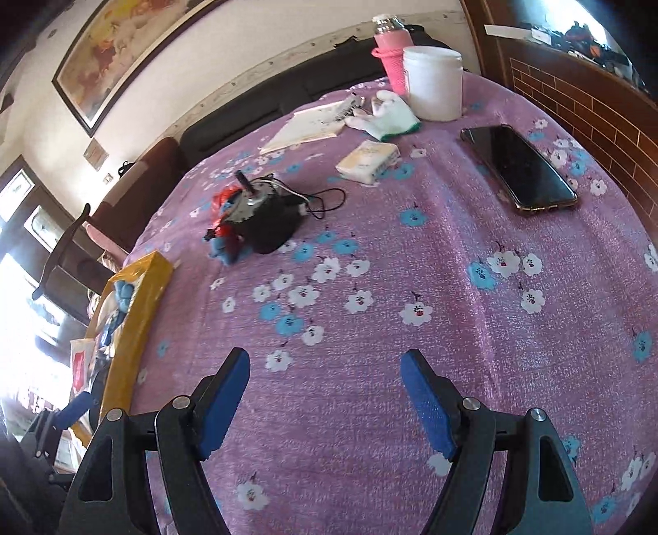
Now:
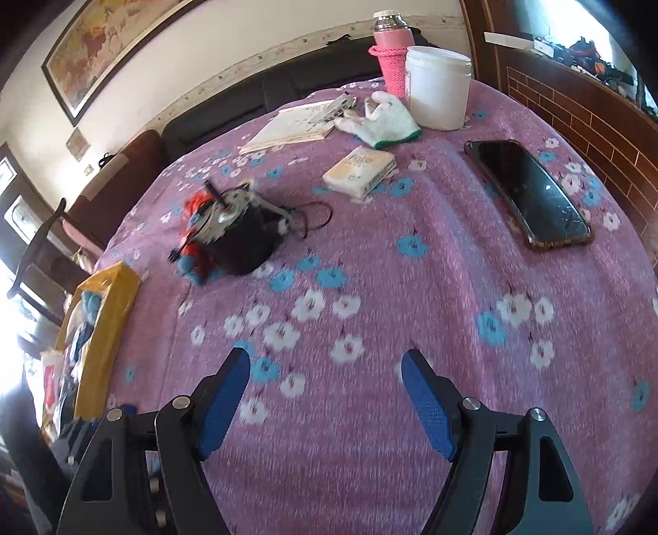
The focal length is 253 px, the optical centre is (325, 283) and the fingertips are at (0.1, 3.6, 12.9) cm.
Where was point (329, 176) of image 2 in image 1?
[341, 167]
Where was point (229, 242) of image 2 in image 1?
[257, 224]
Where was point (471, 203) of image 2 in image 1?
[464, 180]
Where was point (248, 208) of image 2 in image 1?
[273, 194]
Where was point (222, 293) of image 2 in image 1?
[251, 268]
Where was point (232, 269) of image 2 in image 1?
[259, 247]
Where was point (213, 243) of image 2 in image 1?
[244, 222]
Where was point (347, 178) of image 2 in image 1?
[357, 167]
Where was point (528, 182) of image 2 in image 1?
[517, 159]
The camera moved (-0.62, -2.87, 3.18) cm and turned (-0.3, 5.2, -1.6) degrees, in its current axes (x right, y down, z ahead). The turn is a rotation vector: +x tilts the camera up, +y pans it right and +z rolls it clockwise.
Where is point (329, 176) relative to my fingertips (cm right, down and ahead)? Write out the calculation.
Match in image 1: (341, 167)
Lens distortion: too large to triangulate
Depth ≈ 23.7 cm
Right of the camera ≈ 0.5 cm
Down from the camera ≈ -10.7 cm
From the fingertips = (right, down, depth) − fingertips = (0.5, -10.7, 23.7) − (0.1, 3.6, 12.9) = (0.4, -14.3, 10.8) cm
Would closing now pinch that exact spot? no
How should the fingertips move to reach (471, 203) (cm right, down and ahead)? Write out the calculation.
Match in image 1: (464, 180)
Lens distortion: too large to triangulate
Depth ≈ 18.1 cm
Right of the camera ≈ 12.4 cm
Down from the camera ≈ -6.8 cm
From the fingertips = (right, down, depth) − fingertips = (12.4, -6.8, 18.1) − (0.1, 3.6, 12.9) = (12.3, -10.4, 5.2) cm
Would closing now pinch that exact spot? no
